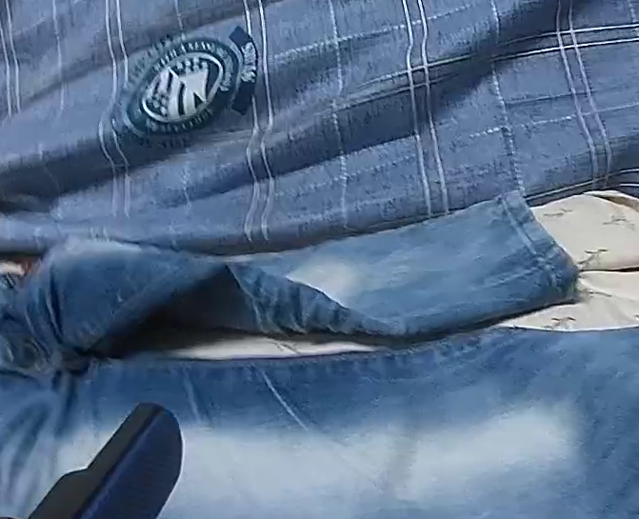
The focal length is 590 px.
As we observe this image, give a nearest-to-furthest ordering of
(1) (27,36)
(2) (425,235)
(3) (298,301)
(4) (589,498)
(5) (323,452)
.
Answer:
(4) (589,498)
(5) (323,452)
(3) (298,301)
(2) (425,235)
(1) (27,36)

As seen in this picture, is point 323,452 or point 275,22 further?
point 275,22

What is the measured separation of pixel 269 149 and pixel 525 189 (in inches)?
9.38

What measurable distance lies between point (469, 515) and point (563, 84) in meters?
0.42

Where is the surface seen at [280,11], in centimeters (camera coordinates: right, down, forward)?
(-4.6, -25.0, 55.9)

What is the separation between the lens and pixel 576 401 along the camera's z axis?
24.2 centimetres

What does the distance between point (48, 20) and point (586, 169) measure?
61.3cm

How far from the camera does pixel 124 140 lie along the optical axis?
56.0 cm

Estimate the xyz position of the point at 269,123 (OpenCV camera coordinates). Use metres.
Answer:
(-0.051, -0.130, 0.553)

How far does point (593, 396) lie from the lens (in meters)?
0.23

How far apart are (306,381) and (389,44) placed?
1.121 feet

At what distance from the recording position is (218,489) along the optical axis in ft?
0.91

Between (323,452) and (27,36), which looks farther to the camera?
(27,36)

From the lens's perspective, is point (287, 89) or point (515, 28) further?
point (287, 89)

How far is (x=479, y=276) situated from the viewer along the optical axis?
0.38m

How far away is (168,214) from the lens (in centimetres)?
55.9

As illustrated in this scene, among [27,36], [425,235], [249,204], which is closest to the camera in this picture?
[425,235]

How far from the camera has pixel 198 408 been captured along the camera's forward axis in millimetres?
336

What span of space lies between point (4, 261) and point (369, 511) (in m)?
0.53

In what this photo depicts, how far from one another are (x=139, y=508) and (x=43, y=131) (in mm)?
587

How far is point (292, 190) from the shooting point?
1.760 feet

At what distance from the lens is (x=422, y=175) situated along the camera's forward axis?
50.4cm

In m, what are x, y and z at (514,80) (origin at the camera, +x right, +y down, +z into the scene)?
(0.180, -0.168, 0.508)
